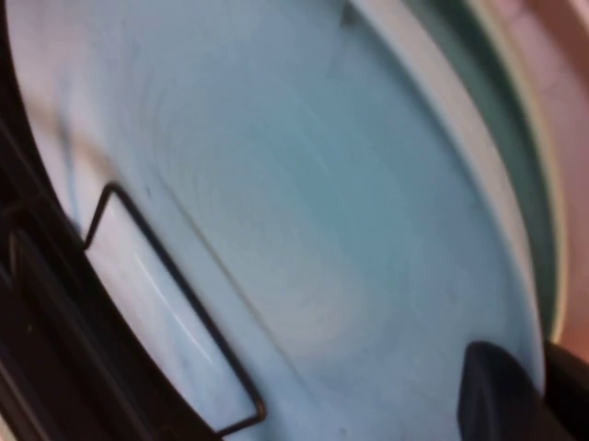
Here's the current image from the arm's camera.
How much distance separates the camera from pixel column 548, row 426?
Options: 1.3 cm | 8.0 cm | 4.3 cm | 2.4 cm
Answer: 8.0 cm
